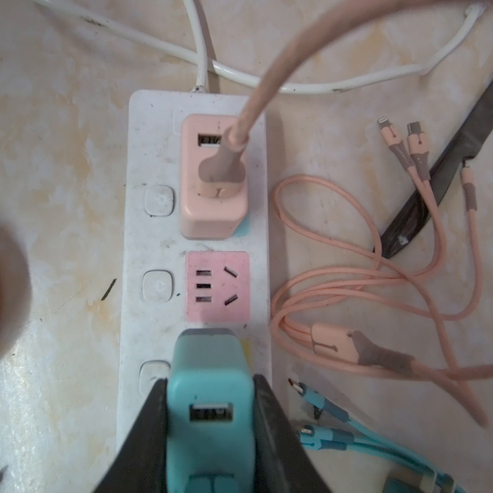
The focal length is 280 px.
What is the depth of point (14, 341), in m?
0.16
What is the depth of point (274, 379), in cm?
17.1
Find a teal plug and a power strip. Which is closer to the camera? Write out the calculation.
Teal plug: pixel (211, 385), depth ≈ 8.1 cm
Power strip: pixel (192, 283), depth ≈ 14.4 cm
Depths: 8.1 < 14.4
Closer to the camera: teal plug
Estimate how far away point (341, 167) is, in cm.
19.2
